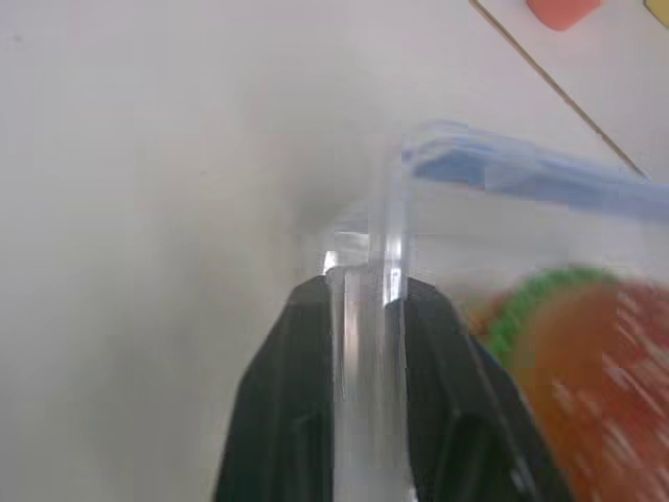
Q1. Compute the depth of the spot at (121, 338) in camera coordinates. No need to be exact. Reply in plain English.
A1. About 109 millimeters.

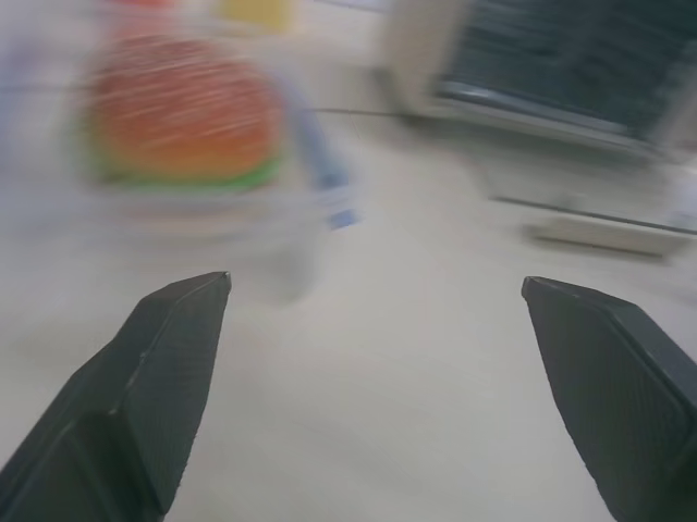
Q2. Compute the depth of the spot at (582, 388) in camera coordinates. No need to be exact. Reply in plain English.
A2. About 77 millimeters.

